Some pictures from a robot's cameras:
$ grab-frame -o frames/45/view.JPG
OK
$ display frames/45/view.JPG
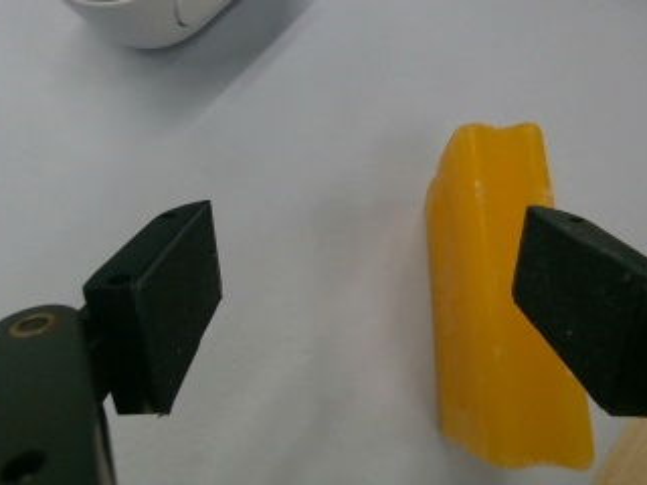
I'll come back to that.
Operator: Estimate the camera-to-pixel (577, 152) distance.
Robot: Approximately 8.6 inches.
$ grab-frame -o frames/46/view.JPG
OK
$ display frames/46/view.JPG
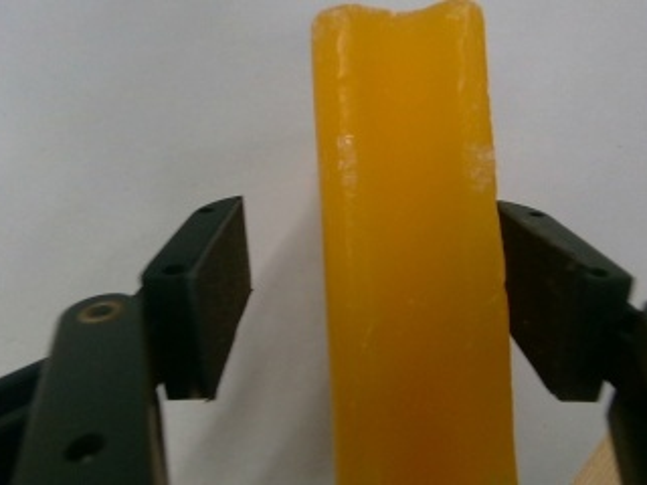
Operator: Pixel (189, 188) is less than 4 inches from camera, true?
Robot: Nope.
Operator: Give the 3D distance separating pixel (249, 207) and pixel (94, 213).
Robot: Approximately 2.0 inches.
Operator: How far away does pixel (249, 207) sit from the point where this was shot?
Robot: Approximately 5.6 inches.
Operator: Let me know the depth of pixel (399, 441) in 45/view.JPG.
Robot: Approximately 7.1 inches.
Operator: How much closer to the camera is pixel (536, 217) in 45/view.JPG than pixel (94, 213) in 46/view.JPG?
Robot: 1.9 inches.
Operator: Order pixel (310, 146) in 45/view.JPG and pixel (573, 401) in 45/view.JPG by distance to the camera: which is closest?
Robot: Pixel (573, 401) in 45/view.JPG.
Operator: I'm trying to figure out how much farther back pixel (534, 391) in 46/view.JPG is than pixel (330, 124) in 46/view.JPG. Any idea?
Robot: Approximately 2.2 inches.
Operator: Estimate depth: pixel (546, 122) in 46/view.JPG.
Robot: Approximately 5.5 inches.
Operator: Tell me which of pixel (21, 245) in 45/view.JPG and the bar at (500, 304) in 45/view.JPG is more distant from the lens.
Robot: Pixel (21, 245) in 45/view.JPG.
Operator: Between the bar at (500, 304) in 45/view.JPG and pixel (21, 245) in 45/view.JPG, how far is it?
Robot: Approximately 8.3 inches.
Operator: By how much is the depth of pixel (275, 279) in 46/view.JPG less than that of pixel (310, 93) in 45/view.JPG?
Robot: 3.6 inches.
